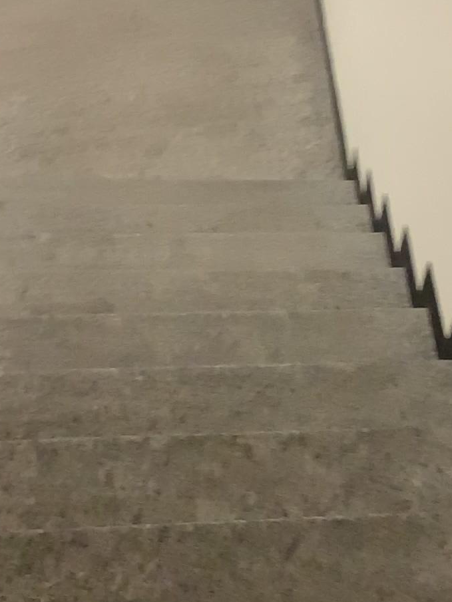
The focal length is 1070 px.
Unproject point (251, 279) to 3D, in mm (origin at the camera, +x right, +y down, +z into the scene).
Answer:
(79, -67, 3346)

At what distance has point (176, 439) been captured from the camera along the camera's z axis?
8.30 ft

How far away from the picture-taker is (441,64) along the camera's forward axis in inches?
114

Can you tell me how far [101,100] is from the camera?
488cm

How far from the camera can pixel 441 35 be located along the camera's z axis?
2882 mm

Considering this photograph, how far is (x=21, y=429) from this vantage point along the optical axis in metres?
2.56

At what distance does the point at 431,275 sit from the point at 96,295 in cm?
100

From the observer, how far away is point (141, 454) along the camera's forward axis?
2.47 metres

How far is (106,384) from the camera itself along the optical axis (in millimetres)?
2761

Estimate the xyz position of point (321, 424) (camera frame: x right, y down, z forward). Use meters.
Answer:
(0.23, 0.30, 2.60)

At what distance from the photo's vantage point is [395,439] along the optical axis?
2.54 meters

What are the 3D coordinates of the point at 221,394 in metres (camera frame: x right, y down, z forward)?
(-0.01, 0.23, 2.72)

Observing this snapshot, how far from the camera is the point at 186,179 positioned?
4246mm
